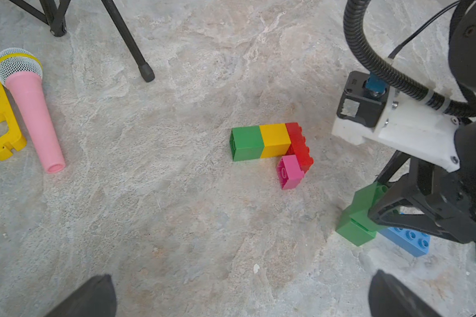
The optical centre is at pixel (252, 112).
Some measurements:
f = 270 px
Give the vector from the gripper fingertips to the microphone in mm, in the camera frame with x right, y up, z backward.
-251, 64, -236
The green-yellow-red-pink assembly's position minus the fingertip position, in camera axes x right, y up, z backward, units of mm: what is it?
37, 30, -259
